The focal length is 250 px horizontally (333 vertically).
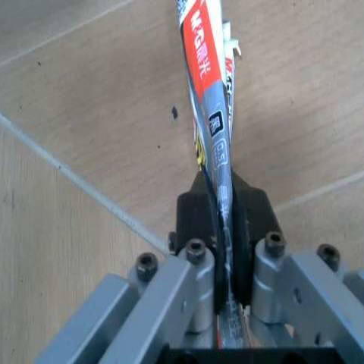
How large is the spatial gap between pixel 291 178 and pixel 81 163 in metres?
0.13

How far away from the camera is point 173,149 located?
15.1 centimetres

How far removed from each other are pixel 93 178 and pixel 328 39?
159mm

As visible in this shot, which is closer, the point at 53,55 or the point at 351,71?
the point at 351,71

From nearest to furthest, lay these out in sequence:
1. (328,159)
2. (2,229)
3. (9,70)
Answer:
(328,159) → (2,229) → (9,70)

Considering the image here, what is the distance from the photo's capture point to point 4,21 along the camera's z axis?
215 millimetres

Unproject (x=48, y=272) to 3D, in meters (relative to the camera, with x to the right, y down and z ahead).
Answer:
(-0.081, 0.041, 0.151)

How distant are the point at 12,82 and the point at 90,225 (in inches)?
4.68

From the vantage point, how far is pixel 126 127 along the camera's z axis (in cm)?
16.3

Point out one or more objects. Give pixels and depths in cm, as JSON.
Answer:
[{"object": "tube", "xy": [211, 105], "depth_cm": 11.9}]

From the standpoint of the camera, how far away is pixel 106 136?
0.540 ft

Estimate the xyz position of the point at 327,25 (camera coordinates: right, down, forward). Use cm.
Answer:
(8.9, -7.2, 14.7)

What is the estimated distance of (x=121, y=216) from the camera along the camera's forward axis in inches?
5.86

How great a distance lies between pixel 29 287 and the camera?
0.15 m

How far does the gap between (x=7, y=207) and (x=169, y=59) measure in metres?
0.13

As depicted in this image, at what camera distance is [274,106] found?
14.3cm

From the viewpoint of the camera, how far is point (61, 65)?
18.9cm

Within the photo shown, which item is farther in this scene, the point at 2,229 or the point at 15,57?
the point at 15,57
